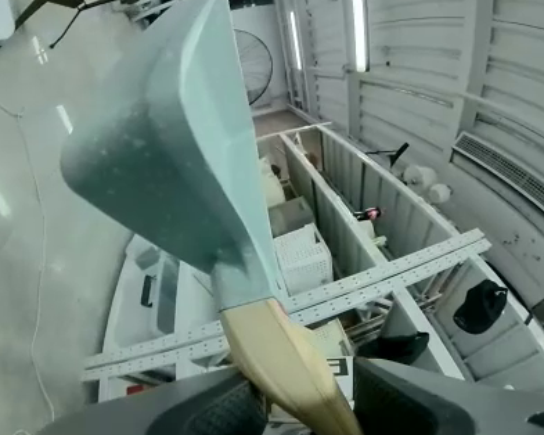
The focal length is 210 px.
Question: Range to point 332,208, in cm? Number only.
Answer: 123.1

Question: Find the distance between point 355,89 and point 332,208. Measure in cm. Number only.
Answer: 273.4

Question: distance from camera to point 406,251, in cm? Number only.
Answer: 111.1

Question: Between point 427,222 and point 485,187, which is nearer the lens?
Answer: point 427,222

